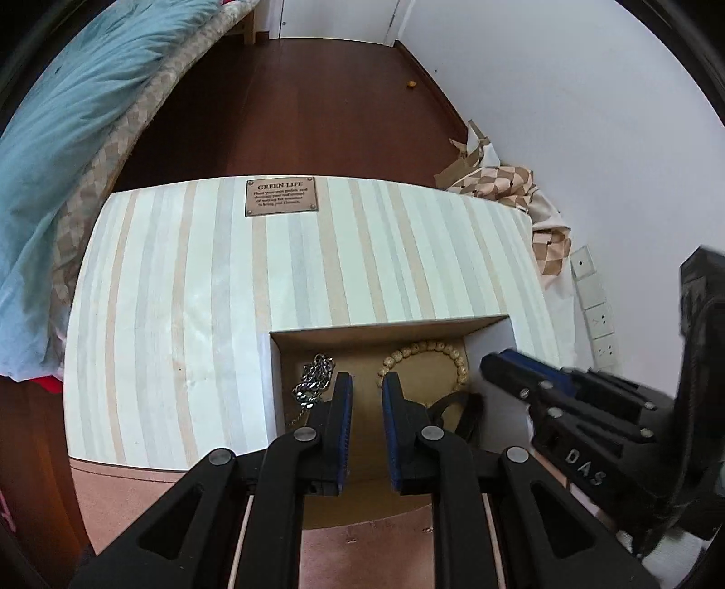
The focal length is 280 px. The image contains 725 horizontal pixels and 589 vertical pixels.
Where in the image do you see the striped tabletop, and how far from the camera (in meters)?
[227,290], 0.222 meters

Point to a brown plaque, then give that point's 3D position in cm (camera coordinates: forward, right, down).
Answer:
[281, 197], at (26.1, -8.4, -11.3)

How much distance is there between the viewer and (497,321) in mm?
205

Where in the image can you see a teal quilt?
(59,136)

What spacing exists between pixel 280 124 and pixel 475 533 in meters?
1.200

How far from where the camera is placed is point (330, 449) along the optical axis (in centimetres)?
7.2

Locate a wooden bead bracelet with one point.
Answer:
(447,351)

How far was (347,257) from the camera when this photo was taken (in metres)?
0.257

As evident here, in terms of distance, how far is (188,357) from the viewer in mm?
197

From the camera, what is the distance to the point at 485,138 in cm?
75.0

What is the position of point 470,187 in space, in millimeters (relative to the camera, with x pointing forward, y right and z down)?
(639, 277, -313)

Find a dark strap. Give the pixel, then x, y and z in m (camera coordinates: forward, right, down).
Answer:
(458, 410), at (0.230, 0.086, 0.094)

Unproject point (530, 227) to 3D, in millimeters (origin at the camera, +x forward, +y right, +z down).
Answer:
(372, 265, -127)

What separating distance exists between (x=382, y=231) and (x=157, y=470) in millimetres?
315

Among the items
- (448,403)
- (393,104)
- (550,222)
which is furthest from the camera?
(393,104)

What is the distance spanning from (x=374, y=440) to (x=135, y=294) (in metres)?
0.256

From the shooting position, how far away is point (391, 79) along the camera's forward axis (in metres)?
1.192

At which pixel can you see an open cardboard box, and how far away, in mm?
[385, 327], 176 mm

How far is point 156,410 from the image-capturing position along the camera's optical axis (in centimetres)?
17.6

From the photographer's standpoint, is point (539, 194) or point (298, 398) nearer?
point (298, 398)

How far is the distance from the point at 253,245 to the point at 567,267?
2.667 feet

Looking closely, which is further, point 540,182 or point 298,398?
point 540,182

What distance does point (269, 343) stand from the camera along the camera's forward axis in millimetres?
149
